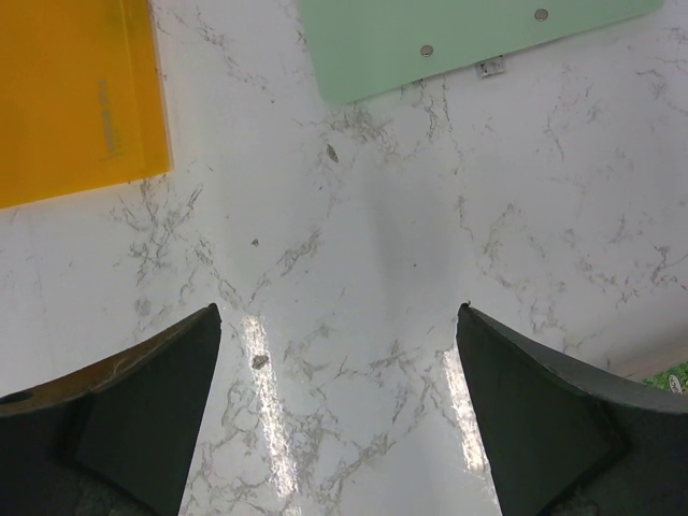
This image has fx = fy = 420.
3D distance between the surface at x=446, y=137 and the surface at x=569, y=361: 21cm
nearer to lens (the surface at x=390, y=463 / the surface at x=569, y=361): The surface at x=569, y=361
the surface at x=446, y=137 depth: 28cm
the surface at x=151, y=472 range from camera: 10cm
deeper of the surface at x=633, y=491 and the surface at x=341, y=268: The surface at x=341, y=268
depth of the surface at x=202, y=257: 30cm
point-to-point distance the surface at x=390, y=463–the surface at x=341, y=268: 13cm
